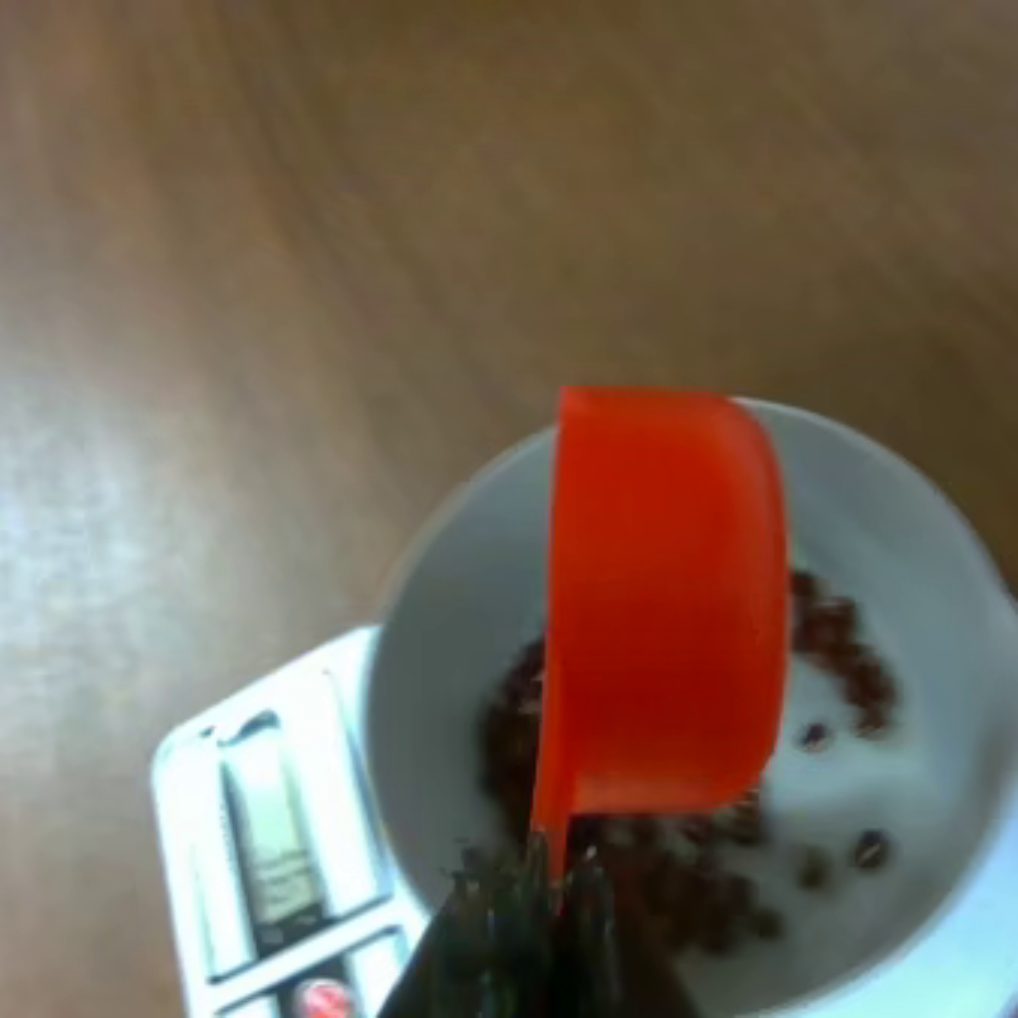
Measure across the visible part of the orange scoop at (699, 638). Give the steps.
Actual size ≈ 2.5 cm
Edges: (550, 628), (784, 644)
Apparent size = sqrt((784 - 550)^2 + (644 - 628)^2) = 235 px
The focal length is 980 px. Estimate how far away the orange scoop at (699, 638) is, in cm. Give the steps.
Depth = focal length * actual size / apparent size = 980 * 2.5 / 235 = 10.4 cm
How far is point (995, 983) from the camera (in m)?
0.19
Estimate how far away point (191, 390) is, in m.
0.37
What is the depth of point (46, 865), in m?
0.29
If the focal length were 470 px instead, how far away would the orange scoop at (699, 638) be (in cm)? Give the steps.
Depth = focal length * actual size / apparent size = 470 * 2.5 / 235 = 5.0 cm
